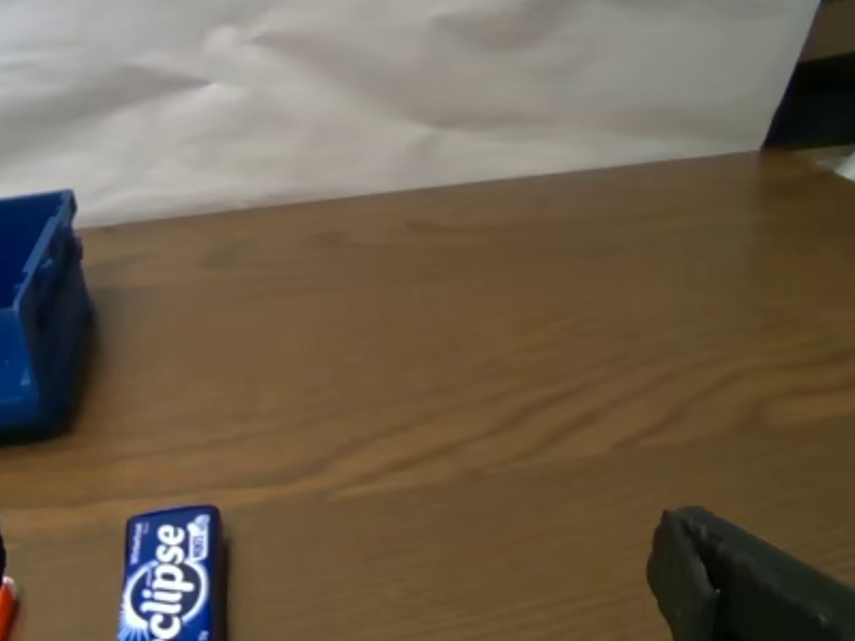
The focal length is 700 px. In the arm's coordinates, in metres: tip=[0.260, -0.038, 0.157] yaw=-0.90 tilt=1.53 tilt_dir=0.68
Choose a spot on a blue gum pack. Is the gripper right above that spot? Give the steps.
Blue gum pack: at (166, 590)
Spot straight below the gripper: below the picture
Error right in the picture ≈ -0.074 m
Error up in the picture ≈ 0.096 m
Picture right, in the arm's axes = (cos(yaw), sin(yaw)) = (cos(-0.90), sin(-0.90)) = (0.622, -0.783)
Picture up, in the arm's axes = (-sin(yaw), cos(yaw)) = (0.783, 0.622)
Move = error right * picture right + error up * picture up = -0.074 * (0.622, -0.783) + 0.096 * (0.783, 0.622) = (0.029, 0.118) m
Goal = tip + move = (0.260, -0.038) + (0.029, 0.118) = (0.289, 0.080) m
Distance to move = sqrt(0.029^2 + 0.118^2) = 0.122 m
Lined up (within 0.02 m)? 0.122 >= 0.02, so no
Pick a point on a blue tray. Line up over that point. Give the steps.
Blue tray: at (58, 307)
Spot straight below the gripper: below the picture
Error right in the picture ≈ -0.172 m
Error up in the picture ≈ 0.266 m
Picture right, in the arm's axes = (cos(yaw), sin(yaw)) = (cos(-0.90), sin(-0.90)) = (0.622, -0.783)
Picture up, in the arm's axes = (-sin(yaw), cos(yaw)) = (0.783, 0.622)
Move = error right * picture right + error up * picture up = -0.172 * (0.622, -0.783) + 0.266 * (0.783, 0.622) = (0.101, 0.300) m
Goal = tip + move = (0.260, -0.038) + (0.101, 0.300) = (0.361, 0.262) m
Distance to move = sqrt(0.101^2 + 0.300^2) = 0.317 m
Already lined up (within 0.02 m)? 0.317 >= 0.02, so no
